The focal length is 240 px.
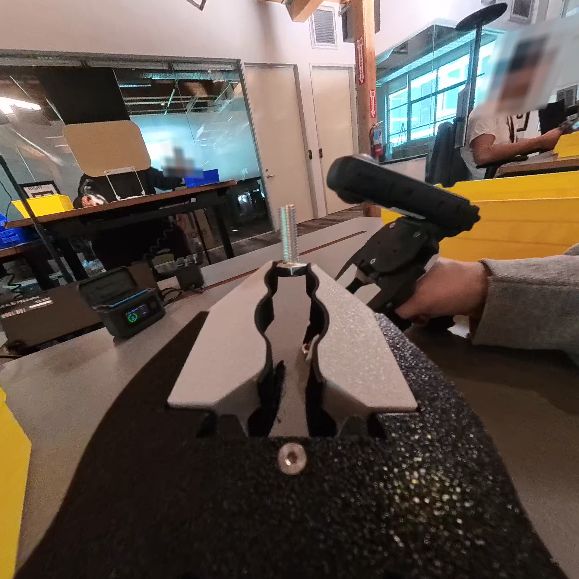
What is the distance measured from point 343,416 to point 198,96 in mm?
4408

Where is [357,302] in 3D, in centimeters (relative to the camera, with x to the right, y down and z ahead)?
(2.8, 0.5, 10.1)

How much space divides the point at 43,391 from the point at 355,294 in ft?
1.206

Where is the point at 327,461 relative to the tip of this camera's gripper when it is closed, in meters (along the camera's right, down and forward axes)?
(0.007, 0.050, -0.103)

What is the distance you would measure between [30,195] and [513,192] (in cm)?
275.4

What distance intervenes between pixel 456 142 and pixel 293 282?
1.766m

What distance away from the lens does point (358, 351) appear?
7.8 centimetres

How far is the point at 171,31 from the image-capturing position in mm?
2932

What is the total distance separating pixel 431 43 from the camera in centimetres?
383.9

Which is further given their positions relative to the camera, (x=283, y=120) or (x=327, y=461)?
(x=283, y=120)

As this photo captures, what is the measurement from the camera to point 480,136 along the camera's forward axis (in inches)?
60.73

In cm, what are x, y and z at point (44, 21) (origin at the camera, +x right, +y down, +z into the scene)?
(-243.4, -266.5, 241.3)

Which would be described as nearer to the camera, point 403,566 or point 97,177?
point 403,566

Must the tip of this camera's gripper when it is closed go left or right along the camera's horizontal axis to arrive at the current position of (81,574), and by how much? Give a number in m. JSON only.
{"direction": "left", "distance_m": 0.032}

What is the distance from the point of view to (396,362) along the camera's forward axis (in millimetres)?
75

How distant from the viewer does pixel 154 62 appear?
2.991 meters

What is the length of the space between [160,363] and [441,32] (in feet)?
18.997

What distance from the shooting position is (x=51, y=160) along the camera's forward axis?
277.5 cm

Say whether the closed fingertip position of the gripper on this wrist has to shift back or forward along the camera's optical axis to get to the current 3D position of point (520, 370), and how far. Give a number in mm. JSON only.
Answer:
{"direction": "forward", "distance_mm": 43}

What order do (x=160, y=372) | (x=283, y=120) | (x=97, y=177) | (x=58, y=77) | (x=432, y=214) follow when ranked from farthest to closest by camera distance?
(x=283, y=120)
(x=97, y=177)
(x=58, y=77)
(x=432, y=214)
(x=160, y=372)

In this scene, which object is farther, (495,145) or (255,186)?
(255,186)

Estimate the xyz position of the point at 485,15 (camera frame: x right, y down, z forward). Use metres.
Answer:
(1.901, -2.651, 2.350)

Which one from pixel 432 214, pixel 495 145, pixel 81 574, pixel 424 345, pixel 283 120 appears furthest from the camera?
pixel 283 120

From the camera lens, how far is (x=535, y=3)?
4.227 meters

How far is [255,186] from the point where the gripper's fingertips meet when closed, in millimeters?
4350

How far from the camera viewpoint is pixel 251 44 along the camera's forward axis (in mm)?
3415
